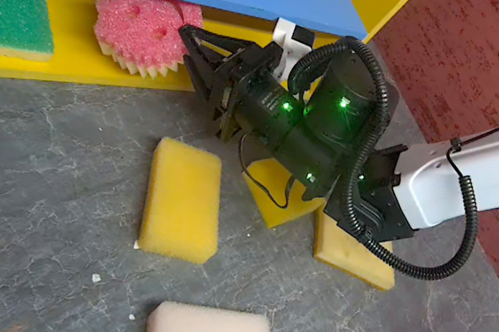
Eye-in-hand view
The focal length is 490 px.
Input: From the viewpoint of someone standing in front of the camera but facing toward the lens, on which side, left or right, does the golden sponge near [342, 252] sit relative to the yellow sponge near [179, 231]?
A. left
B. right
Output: A
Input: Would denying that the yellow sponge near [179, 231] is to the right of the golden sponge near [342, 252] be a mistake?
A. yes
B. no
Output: B
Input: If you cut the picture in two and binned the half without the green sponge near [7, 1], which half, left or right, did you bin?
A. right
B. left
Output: A
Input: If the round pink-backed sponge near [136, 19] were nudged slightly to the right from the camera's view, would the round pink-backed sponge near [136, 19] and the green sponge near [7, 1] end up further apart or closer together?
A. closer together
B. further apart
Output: B
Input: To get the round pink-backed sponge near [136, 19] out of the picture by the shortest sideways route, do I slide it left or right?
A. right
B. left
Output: B
